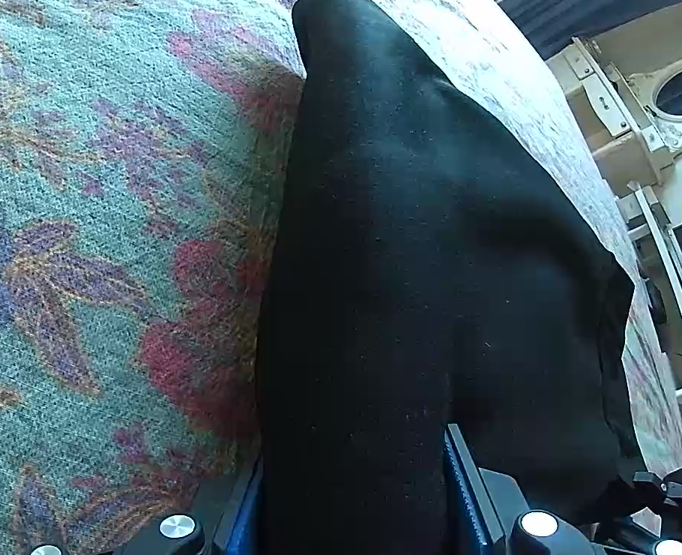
> Point (474, 22) and point (13, 163): which of them is farther from the lens?
A) point (474, 22)
B) point (13, 163)
A) point (474, 22)
> Say which is more distant from the camera: point (639, 217) or point (620, 245).
A) point (639, 217)
B) point (620, 245)
A) point (639, 217)
> Point (253, 401): how much farther than point (64, 434)?
A) 38 millimeters
B) 74 millimeters
A) 38 millimeters
> Quick check: how far is point (113, 66) from point (64, 434)?
A) 116 millimeters
B) 71 millimeters
A) 116 millimeters
> Point (113, 66) is how far from the camera?
A) 128 millimeters
B) 184 millimeters
C) 380 millimeters
D) 264 millimeters
A) 128 millimeters
